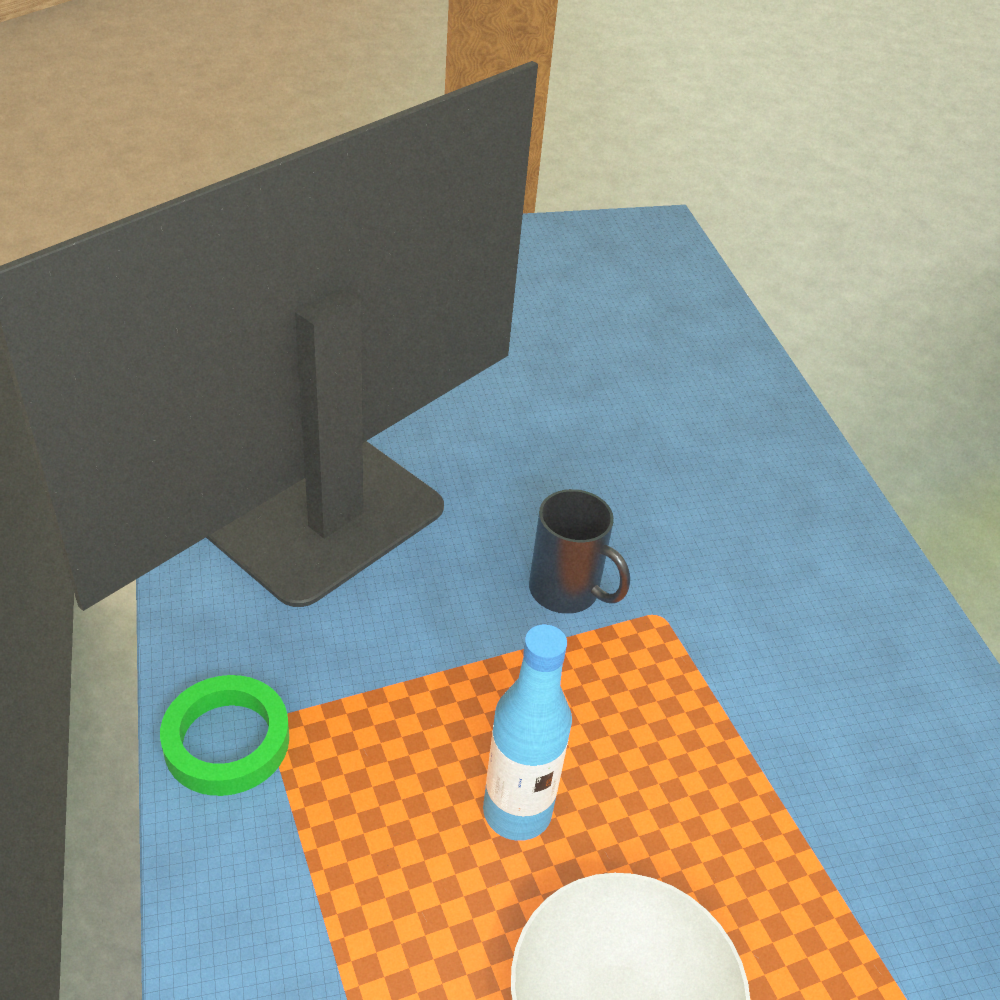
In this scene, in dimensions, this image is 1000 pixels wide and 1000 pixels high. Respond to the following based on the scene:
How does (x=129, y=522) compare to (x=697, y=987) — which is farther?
(x=129, y=522)

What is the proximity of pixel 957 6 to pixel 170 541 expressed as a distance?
4409mm

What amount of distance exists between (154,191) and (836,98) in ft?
7.223

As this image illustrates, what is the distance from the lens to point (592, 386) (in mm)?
1389

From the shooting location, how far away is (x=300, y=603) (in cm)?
109.4

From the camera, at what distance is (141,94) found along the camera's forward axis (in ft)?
10.791

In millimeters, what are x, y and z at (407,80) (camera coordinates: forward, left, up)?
(3497, 291, 1319)

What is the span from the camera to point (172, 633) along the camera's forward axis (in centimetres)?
106.5

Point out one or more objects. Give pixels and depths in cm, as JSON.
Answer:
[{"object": "mug", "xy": [570, 561], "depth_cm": 106.7}]

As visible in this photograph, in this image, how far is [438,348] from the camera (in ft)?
3.861

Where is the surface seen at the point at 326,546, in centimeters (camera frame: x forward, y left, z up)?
(114.7, 17.9, -4.8)

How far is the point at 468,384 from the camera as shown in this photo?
54.03 inches

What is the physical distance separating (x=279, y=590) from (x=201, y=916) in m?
0.330

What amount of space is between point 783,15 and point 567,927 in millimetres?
4045

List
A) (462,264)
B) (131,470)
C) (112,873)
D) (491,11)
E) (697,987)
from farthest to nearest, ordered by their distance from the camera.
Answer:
1. (491,11)
2. (112,873)
3. (462,264)
4. (131,470)
5. (697,987)

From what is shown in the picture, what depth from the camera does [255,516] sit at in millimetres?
1170

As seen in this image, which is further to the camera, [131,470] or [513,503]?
[513,503]

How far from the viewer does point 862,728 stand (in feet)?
3.438
